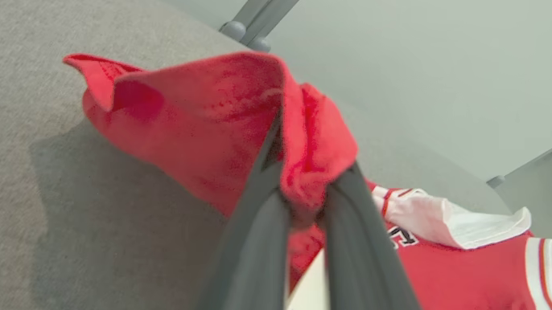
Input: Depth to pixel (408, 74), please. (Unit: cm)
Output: The depth is 85.7 centimeters.
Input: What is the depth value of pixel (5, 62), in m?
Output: It's 0.238 meters away.
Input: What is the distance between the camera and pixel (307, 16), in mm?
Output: Looks like 719 millimeters.
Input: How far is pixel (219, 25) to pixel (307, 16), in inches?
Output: Looks like 6.7 inches.
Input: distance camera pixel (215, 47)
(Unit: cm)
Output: I'd say 40.1 centimeters.
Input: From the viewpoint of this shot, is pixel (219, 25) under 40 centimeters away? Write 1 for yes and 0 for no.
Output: 0
